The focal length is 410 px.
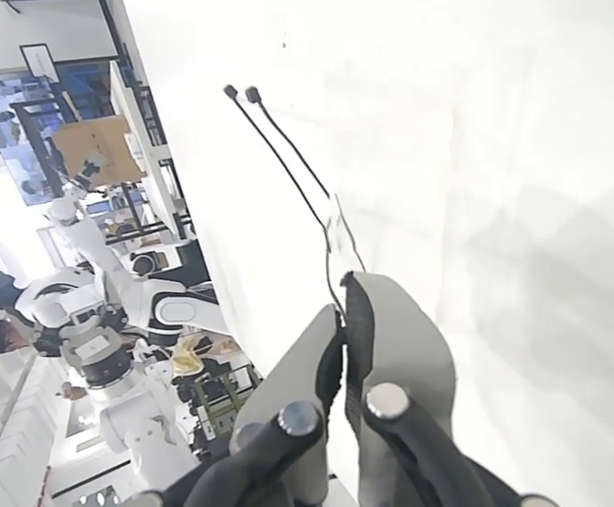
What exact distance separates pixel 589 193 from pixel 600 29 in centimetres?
3.1

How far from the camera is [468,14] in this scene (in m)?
0.105

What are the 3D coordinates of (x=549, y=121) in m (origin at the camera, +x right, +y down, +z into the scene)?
(0.056, -0.030, 0.089)

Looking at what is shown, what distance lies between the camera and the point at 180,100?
50.1 cm

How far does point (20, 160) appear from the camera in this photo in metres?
4.518

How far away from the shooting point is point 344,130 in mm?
182

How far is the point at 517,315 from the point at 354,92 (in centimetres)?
10.5

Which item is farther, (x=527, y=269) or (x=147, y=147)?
(x=147, y=147)

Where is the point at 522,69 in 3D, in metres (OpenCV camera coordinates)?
(0.051, -0.042, 0.093)

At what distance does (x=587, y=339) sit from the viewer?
9.0 centimetres

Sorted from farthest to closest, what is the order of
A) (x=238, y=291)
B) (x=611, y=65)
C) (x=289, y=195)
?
(x=238, y=291)
(x=289, y=195)
(x=611, y=65)

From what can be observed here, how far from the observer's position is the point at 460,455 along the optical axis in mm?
68

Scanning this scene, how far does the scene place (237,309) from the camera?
0.649 meters

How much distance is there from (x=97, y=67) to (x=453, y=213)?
5329mm

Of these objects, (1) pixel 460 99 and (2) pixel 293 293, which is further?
(2) pixel 293 293

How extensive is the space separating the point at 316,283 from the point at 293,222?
0.146 ft

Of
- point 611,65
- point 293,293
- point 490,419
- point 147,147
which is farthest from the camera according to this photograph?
point 147,147

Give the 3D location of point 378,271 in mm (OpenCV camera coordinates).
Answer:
(35, 10, 188)

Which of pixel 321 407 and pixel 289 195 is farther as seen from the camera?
pixel 289 195

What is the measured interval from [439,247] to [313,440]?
8.7 centimetres

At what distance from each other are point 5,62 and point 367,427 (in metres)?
5.455

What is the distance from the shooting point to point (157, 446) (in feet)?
2.116

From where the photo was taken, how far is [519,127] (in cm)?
9.7
